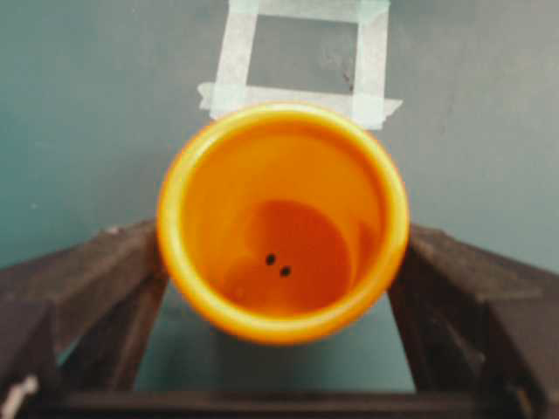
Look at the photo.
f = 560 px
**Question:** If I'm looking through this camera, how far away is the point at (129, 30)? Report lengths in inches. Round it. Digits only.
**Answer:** 8

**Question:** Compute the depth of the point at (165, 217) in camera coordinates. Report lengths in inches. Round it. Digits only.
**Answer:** 5

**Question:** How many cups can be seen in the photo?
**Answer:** One

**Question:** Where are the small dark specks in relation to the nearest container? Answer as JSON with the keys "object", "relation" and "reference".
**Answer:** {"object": "small dark specks", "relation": "in", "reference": "orange cup"}

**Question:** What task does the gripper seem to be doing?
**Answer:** Holding or moving a cup

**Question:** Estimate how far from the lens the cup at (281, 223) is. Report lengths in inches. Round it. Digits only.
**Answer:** 6

